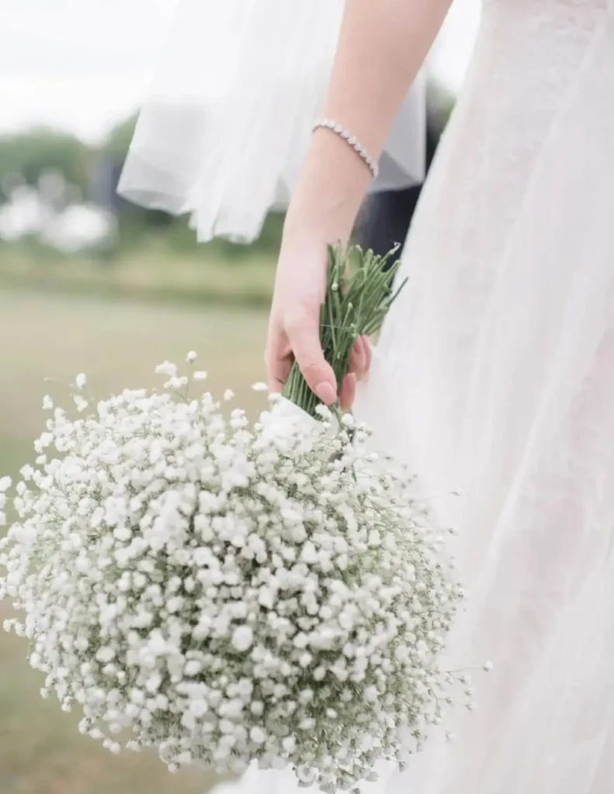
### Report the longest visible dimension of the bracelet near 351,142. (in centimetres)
I'd put the bracelet near 351,142 at 5.6 cm.

